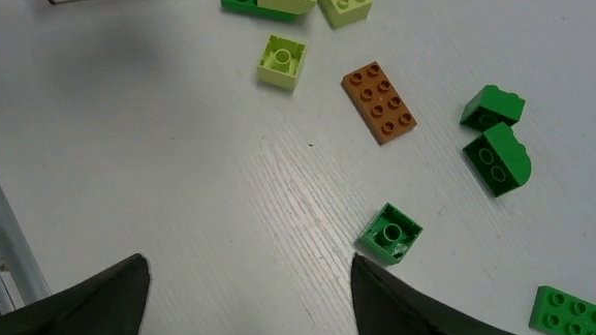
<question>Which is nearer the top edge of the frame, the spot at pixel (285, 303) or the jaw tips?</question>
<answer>The jaw tips.</answer>
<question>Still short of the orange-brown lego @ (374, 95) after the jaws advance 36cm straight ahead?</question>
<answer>No.</answer>
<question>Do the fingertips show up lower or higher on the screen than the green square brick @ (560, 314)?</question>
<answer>Higher.</answer>
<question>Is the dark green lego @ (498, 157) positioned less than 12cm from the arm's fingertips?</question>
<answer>No.</answer>
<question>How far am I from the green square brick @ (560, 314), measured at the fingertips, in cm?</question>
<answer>26.4</answer>
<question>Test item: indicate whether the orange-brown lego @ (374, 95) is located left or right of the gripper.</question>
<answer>right</answer>
